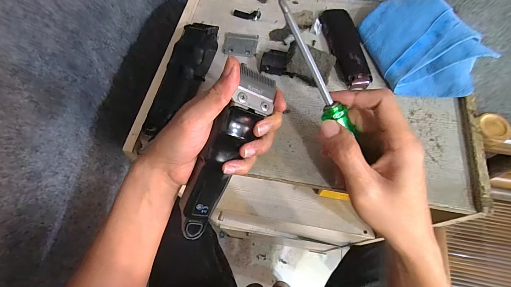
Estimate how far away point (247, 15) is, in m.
0.390
